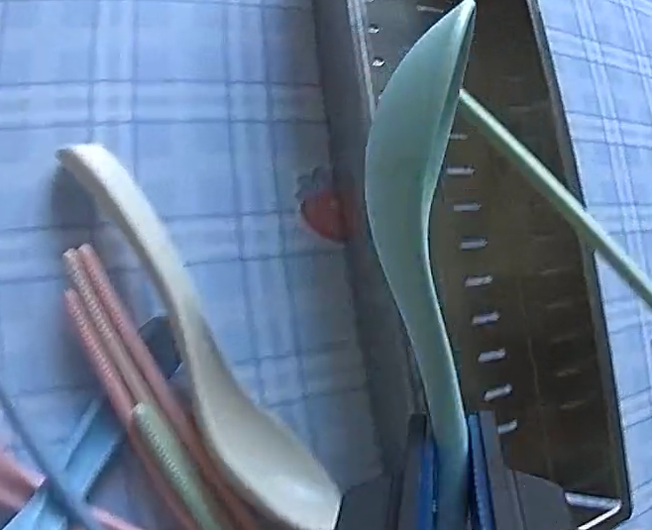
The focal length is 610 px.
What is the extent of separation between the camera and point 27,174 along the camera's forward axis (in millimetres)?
188

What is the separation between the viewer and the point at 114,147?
0.665ft

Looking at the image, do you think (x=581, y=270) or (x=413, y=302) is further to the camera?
(x=581, y=270)

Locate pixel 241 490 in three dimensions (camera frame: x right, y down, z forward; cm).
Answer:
(-2.8, 6.9, 17.9)

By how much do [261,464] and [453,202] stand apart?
0.137 meters

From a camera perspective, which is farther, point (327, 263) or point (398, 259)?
point (327, 263)

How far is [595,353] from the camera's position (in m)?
0.231

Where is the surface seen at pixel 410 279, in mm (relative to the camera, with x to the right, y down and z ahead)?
(15, 3, 107)

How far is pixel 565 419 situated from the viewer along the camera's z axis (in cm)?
24.8

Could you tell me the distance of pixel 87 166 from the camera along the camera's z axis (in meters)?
0.184

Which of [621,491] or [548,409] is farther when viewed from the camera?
[548,409]

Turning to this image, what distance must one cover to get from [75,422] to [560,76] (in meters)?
0.283

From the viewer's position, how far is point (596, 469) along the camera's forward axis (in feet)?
0.762

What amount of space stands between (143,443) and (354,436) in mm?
80

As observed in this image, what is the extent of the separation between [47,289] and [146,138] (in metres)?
0.062

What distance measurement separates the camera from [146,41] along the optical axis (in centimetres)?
21.2

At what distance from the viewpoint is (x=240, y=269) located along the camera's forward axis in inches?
8.48

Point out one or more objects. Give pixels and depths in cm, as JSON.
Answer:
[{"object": "green spoon", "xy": [417, 165], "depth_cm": 10.3}]
